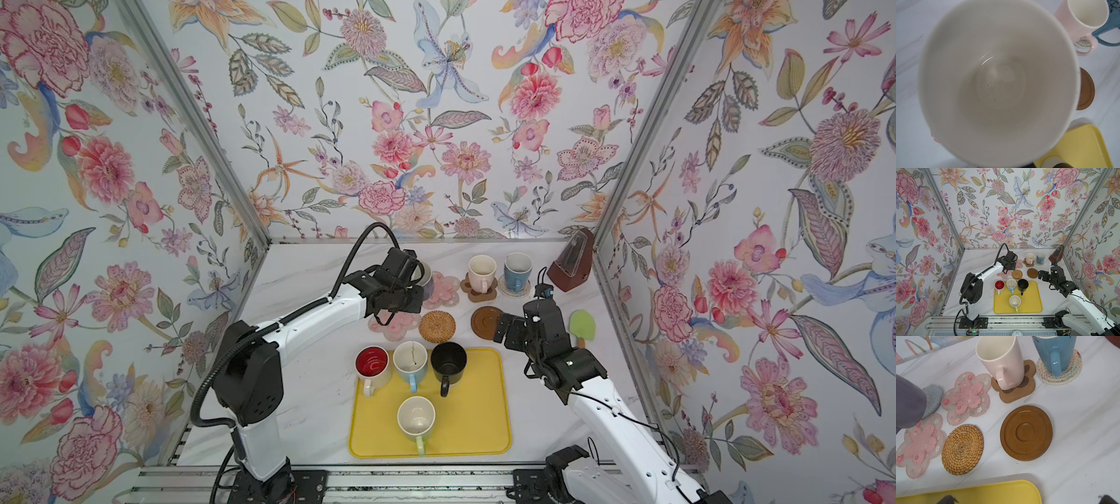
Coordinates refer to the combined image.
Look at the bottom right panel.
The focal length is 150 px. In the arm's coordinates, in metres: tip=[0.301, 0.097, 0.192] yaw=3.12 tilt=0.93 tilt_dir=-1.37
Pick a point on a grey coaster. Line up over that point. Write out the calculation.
Grey coaster: pixel (932, 397)
Spot straight below the gripper: (1053, 496)
Error right in the picture ≈ -0.322 m
Error up in the picture ≈ 0.238 m
Picture right, in the arm's axes = (cos(yaw), sin(yaw)) = (cos(3.12), sin(3.12)) = (-1.000, 0.022)
Picture up, in the arm's axes = (-sin(yaw), cos(yaw)) = (-0.022, -1.000)
Move = error right × picture right + error up × picture up = -0.322 × (-1.000, 0.022) + 0.238 × (-0.022, -1.000) = (0.317, -0.245) m
Target = tip + move = (0.301, 0.097) + (0.317, -0.245) = (0.618, -0.148) m
Distance to move = √(0.317² + (-0.245)²) = 0.401 m
Lined up already (within 0.02 m)? 0.401 ≥ 0.02, so no
